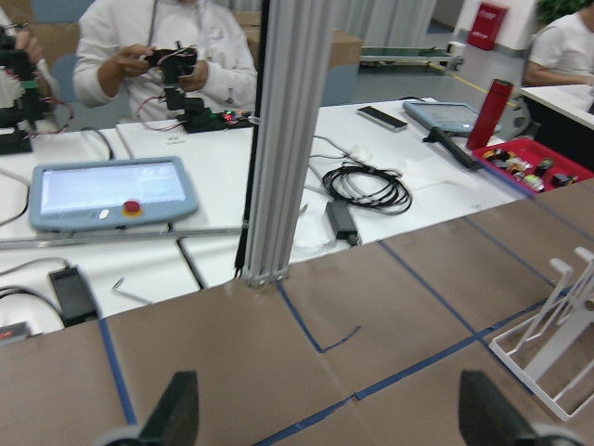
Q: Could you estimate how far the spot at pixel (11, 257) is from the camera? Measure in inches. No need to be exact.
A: Roughly 28 in.
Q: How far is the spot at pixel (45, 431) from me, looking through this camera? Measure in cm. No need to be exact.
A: I'd estimate 45 cm.
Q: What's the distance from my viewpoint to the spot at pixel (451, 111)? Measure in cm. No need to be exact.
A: 150 cm.
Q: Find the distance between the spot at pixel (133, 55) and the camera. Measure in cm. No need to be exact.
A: Looks like 120 cm.
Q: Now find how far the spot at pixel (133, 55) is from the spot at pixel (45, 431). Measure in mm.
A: My estimate is 1032 mm.
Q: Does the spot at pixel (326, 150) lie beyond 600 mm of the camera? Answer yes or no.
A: yes
